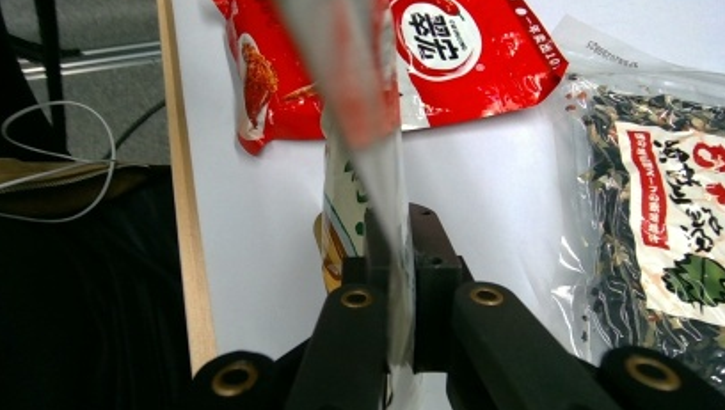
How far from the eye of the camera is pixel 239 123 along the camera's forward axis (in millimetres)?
229

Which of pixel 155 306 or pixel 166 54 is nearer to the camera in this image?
pixel 155 306

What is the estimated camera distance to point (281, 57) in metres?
0.24

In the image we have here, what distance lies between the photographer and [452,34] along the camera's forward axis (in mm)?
273

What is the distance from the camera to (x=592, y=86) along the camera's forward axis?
0.25 metres

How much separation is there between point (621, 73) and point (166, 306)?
344mm

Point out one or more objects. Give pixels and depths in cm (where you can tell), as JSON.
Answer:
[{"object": "held packet", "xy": [365, 109]}, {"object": "red packet", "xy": [448, 55], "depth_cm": 26.5}]

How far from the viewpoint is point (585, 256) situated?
19.4cm

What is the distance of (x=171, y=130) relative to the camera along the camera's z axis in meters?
0.25

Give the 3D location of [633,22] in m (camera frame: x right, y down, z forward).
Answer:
(0.213, -0.144, 0.301)

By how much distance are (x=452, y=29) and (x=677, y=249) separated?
0.19m

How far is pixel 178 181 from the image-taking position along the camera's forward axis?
0.23 meters

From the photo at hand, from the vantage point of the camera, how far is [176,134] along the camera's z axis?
9.58 inches

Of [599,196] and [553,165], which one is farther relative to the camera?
[553,165]

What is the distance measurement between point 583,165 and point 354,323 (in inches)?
8.25

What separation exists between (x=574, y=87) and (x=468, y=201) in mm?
112

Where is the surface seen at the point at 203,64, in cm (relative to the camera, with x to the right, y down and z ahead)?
(-10.7, -9.5, 26.0)

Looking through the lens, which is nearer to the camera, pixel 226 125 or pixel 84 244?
pixel 226 125
